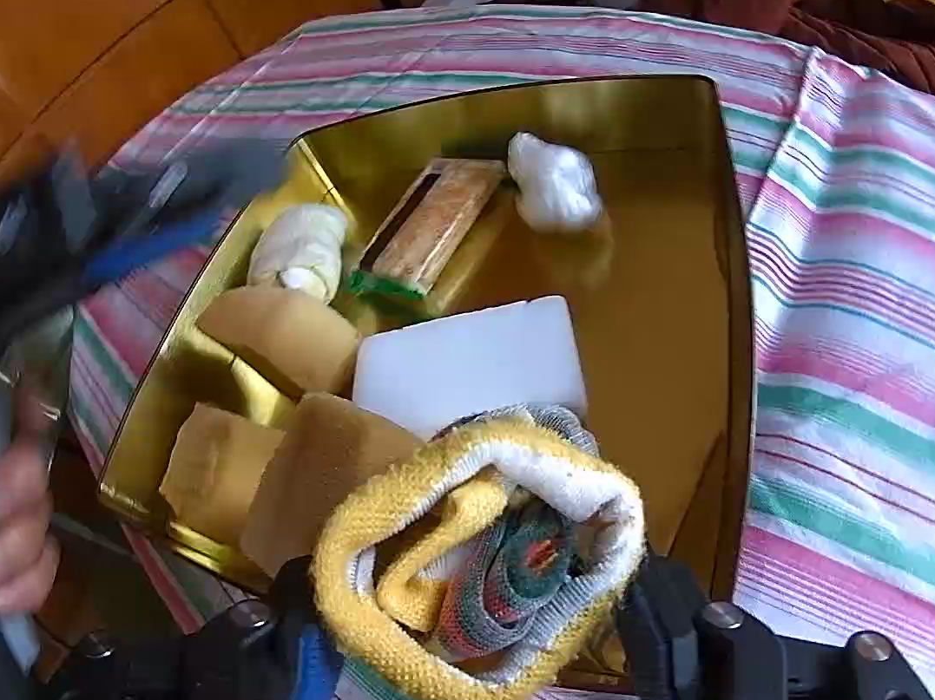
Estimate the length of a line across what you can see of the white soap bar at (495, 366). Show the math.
True size ≈ 9.7 cm
Endpoints: (353, 387), (578, 355)
Apparent size = sqrt((578 - 353)^2 + (387 - 355)^2) = 227 px
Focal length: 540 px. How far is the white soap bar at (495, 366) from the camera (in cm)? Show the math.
Depth = focal length * true size / apparent size = 540 * 9.7 / 227 = 23.1 cm
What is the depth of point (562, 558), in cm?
9.7
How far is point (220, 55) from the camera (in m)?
0.787
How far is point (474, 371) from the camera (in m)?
0.216
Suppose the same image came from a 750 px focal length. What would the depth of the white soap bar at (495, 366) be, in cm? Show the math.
Depth = focal length * true size / apparent size = 750 * 9.7 / 227 = 32.0 cm
